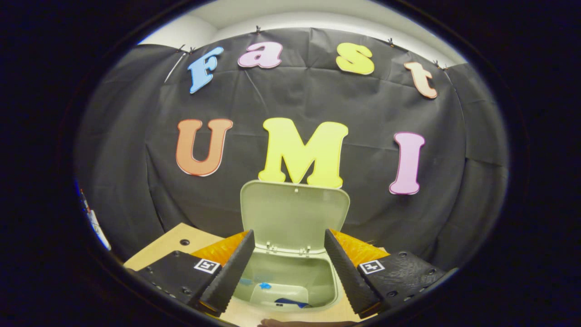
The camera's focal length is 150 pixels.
> which is nearer, pixel (411, 149) or pixel (194, 182)
Tell me briefly.
pixel (411, 149)
> Give an estimate of the distance between pixel (194, 182) and pixel (236, 163). [m] Tell me briefly.
Approximately 0.245 meters.
> Work out how far pixel (236, 163) is from the camera's viewpoint. [m] Answer in a sentence.
It's about 0.580 meters away.
> From where this photo was taken, how far away is pixel (351, 182), in m? Tell me briefly.
0.548 meters, roughly.
> does pixel (221, 93) sit closer to the lens than pixel (327, 200) does
Answer yes or no.
no
> How far is pixel (411, 149) away from pixel (221, 93), in m? Tell me briefly.
~0.899 meters
